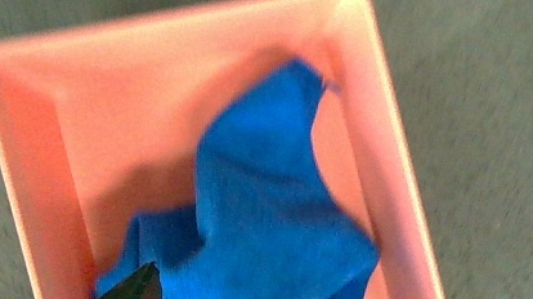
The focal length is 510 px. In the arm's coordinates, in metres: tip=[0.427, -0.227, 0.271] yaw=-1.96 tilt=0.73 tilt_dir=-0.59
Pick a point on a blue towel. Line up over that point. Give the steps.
Blue towel: pixel (258, 277)
Spot straight below the gripper: (273, 269)
Offset right in the picture ≈ -0.009 m
Offset up in the picture ≈ -0.005 m
Picture right, in the arm's axes = (cos(yaw), sin(yaw)) = (cos(-1.96), sin(-1.96)) = (-0.379, -0.925)
Picture up, in the arm's axes = (-sin(yaw), cos(yaw)) = (0.925, -0.379)
Move = offset right × picture right + offset up × picture up = -0.009 × (-0.379, -0.925) + (-0.005) × (0.925, -0.379) = (-0.001, 0.010) m
Goal = tip + move = (0.427, -0.227) + (-0.001, 0.010) = (0.426, -0.217) m
Distance to move = √((-0.001)² + 0.010²) = 0.010 m
Lined up already (within 0.02 m)? 0.010 < 0.02, so yes
